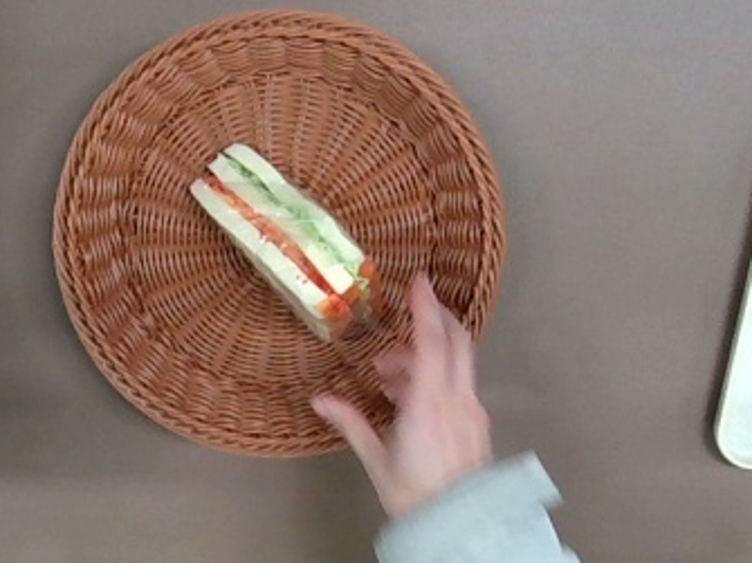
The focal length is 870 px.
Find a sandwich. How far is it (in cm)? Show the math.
Location: (290, 238)
Endpoints: (256, 270), (325, 208)
Size in pixels = sqrt((325 - 256)**2 + (270 - 208)**2) = 93 px
Physical size ~ 5.6 cm
Distance = focal length * physical size / size in pixels = 870 * 5.6 / 93 = 52.4 cm
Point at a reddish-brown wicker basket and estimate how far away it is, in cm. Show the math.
Location: (340, 104)
Endpoints: (113, 381), (435, 75)
Size in pixels = sqrt((435 - 113)**2 + (381 - 75)**2) = 444 px
Physical size ~ 28.9 cm
Distance = focal length * physical size / size in pixels = 870 * 28.9 / 444 = 56.6 cm
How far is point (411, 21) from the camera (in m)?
0.580
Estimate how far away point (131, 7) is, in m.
0.577
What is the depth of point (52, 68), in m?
0.588
